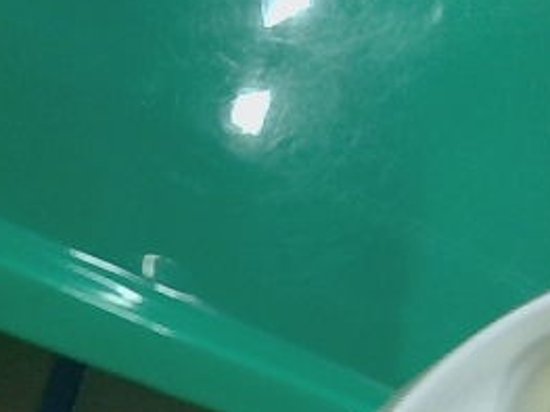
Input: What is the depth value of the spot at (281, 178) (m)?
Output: 0.273 m.
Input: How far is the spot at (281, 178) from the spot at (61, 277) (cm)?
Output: 8.6 cm.
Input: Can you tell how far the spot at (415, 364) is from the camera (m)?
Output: 0.299 m.
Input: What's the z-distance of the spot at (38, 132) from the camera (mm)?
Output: 233 mm.
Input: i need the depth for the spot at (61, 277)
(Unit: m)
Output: 0.205 m.
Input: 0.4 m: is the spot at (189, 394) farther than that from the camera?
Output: No.
